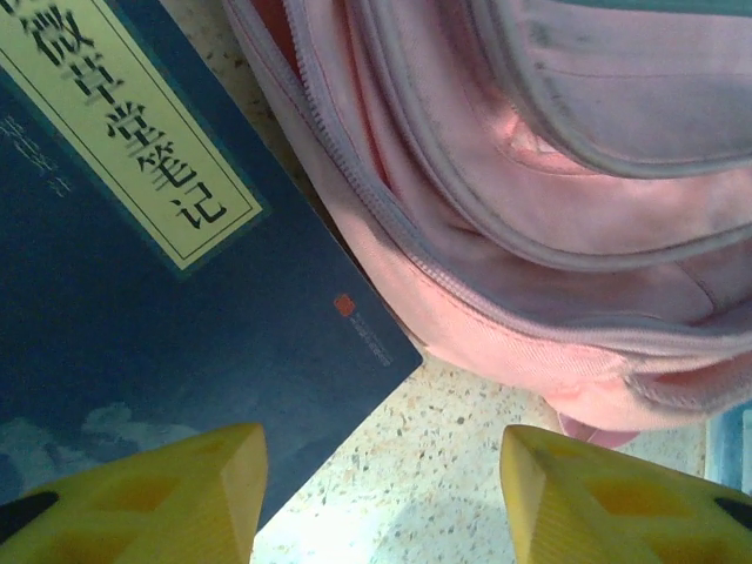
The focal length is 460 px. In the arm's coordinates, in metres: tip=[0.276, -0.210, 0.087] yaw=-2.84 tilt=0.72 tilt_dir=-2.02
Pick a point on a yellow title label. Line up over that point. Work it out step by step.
Yellow title label: at (68, 52)
Going straight down, the gripper lands at: (282, 392)
Error right in the image ≈ -0.059 m
Error up in the image ≈ 0.095 m
Image right, in the arm's axes = (cos(yaw), sin(yaw)) = (cos(-2.84), sin(-2.84)) = (-0.955, -0.297)
Image up, in the arm's axes = (-sin(yaw), cos(yaw)) = (0.297, -0.955)
Move = error right * image right + error up * image up = -0.059 * (-0.955, -0.297) + 0.095 * (0.297, -0.955) = (0.085, -0.073) m
New position = tip + move = (0.276, -0.210) + (0.085, -0.073) = (0.361, -0.283) m
Length of the move = sqrt(0.085^2 + (-0.073)^2) = 0.112 m
Lined up to begin with (within 0.02 m)? 0.112 >= 0.02, so no
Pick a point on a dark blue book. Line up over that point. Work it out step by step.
Dark blue book: at (181, 300)
Going straight down, the gripper lands at: (282, 392)
Error right in the image ≈ -0.030 m
Error up in the image ≈ 0.030 m
Image right, in the arm's axes = (cos(yaw), sin(yaw)) = (cos(-2.84), sin(-2.84)) = (-0.955, -0.297)
Image up, in the arm's axes = (-sin(yaw), cos(yaw)) = (0.297, -0.955)
Move = error right * image right + error up * image up = -0.030 * (-0.955, -0.297) + 0.030 * (0.297, -0.955) = (0.038, -0.020) m
New position = tip + move = (0.276, -0.210) + (0.038, -0.020) = (0.314, -0.230) m
Length of the move = sqrt(0.038^2 + (-0.020)^2) = 0.043 m
Lined up to begin with (within 0.02 m)? 0.043 >= 0.02, so no
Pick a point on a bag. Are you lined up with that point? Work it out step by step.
Bag: at (529, 165)
Going straight down, the gripper lands at: (282, 392)
Error right in the image ≈ 0.067 m
Error up in the image ≈ 0.073 m
Image right, in the arm's axes = (cos(yaw), sin(yaw)) = (cos(-2.84), sin(-2.84)) = (-0.955, -0.297)
Image up, in the arm's axes = (-sin(yaw), cos(yaw)) = (0.297, -0.955)
Move = error right * image right + error up * image up = 0.067 * (-0.955, -0.297) + 0.073 * (0.297, -0.955) = (-0.042, -0.090) m
New position = tip + move = (0.276, -0.210) + (-0.042, -0.090) = (0.234, -0.300) m
Length of the move = sqrt((-0.042)^2 + (-0.090)^2) = 0.099 m
Lined up (within 0.02 m)? 0.099 >= 0.02, so no
